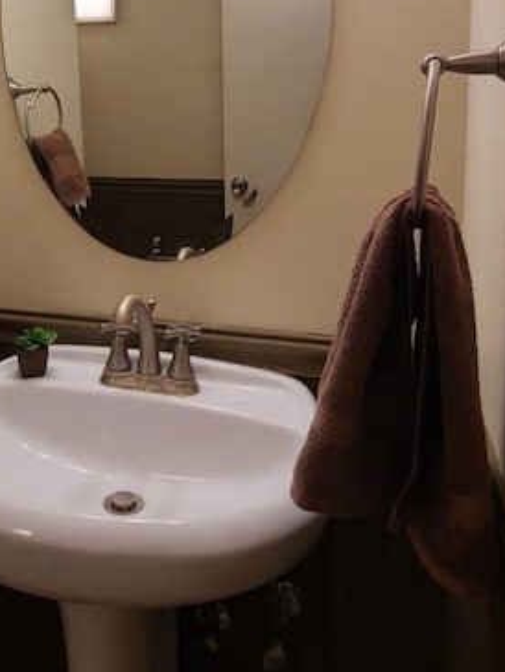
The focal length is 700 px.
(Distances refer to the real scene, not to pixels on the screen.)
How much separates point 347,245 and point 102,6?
1.92 ft

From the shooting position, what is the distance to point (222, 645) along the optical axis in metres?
1.43

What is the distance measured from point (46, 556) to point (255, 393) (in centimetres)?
45

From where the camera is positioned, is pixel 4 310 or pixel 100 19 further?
pixel 4 310

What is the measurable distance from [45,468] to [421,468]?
0.63 meters

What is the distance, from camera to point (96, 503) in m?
1.09

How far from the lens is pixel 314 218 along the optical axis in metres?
1.17

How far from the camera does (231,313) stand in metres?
1.25

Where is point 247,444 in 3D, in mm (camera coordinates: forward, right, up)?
(1124, -15, -151)

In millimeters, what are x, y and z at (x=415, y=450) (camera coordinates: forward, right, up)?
(742, 147, -98)

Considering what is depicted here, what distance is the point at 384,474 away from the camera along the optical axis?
78cm

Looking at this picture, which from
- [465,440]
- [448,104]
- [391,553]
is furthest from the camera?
[391,553]

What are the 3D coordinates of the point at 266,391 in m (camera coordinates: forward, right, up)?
(1.19, 0.01, -0.08)

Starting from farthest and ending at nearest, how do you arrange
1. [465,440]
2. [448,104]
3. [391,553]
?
[391,553]
[448,104]
[465,440]

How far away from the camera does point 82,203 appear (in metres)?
1.23

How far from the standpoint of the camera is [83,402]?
117 centimetres

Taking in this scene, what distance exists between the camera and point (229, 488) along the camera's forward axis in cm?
112

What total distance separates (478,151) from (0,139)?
81 centimetres

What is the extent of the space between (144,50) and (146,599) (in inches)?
32.4

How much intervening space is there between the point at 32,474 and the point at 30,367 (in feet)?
0.57

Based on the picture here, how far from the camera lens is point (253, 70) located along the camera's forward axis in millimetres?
1119

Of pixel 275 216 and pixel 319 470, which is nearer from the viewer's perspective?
pixel 319 470
